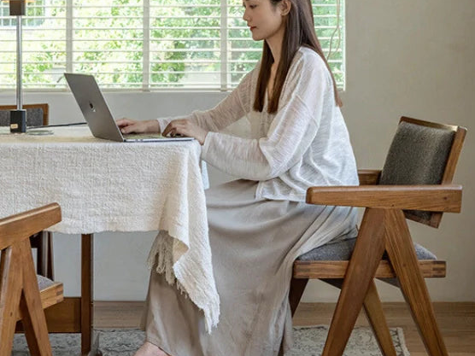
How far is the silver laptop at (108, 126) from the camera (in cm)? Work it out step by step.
Edges: (64, 73), (167, 141)
True size ≈ 35.2 cm
Size in pixels = √((167 − 64)² + (141 − 73)²) = 123 px
Focal length ≈ 1000 px
Depth = focal length × true size / size in pixels = 1000 × 35.2 / 123 = 286.2 cm
